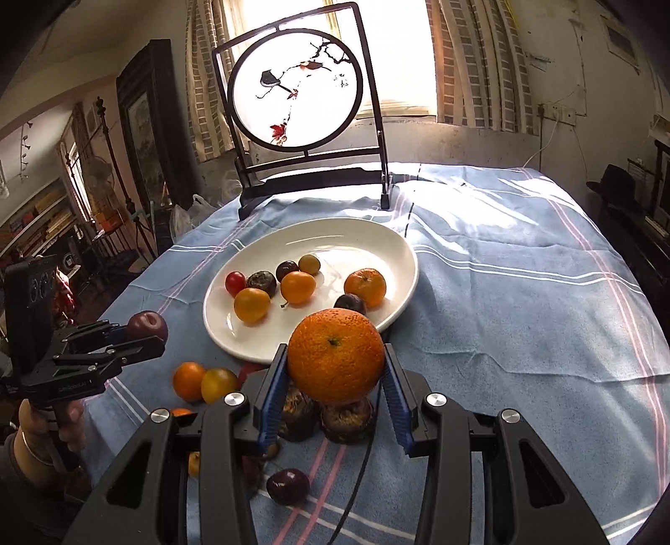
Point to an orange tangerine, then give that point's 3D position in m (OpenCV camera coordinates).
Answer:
[336, 354], at (0.000, 0.029, 0.108)

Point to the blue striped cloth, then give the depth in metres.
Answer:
(522, 294), 0.243 metres

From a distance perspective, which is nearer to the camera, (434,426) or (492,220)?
(434,426)

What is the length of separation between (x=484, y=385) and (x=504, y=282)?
15.6 cm

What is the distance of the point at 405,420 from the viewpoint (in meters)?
0.07

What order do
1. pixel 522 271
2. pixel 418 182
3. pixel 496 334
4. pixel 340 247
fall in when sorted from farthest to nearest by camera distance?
pixel 418 182, pixel 340 247, pixel 522 271, pixel 496 334

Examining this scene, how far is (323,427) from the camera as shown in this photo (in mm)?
167

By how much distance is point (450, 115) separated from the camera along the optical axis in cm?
79.2

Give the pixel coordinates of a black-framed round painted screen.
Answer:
[295, 89]

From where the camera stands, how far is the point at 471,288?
27.0 centimetres

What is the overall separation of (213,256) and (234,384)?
31.8cm

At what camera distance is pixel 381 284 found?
0.26 metres

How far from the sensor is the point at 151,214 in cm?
148.9

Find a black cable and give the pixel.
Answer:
[359,480]

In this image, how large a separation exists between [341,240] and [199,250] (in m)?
0.31

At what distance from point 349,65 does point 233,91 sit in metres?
0.27

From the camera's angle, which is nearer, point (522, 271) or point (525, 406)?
point (525, 406)

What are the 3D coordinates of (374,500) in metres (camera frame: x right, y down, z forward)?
(0.024, 0.134, 0.119)

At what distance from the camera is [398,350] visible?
0.22 m

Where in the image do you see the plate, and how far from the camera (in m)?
(376, 235), 0.342 m

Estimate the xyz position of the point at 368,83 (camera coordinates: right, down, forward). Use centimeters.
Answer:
(6.6, -41.7, 41.0)

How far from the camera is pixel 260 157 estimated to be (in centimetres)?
129.6
